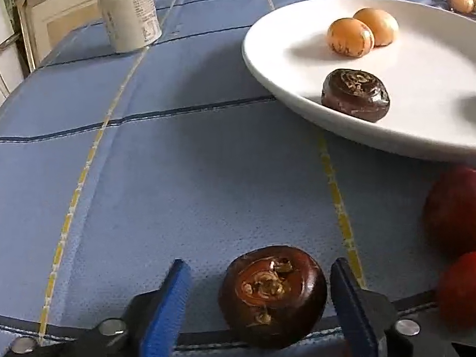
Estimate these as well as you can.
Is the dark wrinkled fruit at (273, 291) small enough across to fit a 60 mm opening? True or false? true
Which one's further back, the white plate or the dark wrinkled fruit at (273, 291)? white plate
